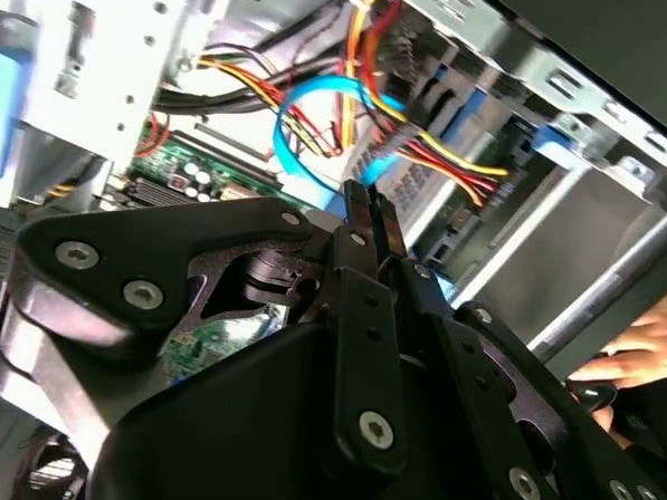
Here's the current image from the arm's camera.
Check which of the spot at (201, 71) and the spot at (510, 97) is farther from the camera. The spot at (201, 71).
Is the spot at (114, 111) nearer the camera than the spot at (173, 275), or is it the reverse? The spot at (173, 275).
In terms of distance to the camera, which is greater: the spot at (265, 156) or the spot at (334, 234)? The spot at (265, 156).
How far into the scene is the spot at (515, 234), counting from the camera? 7.6 inches.
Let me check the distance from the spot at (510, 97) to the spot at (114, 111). 5.9 inches.
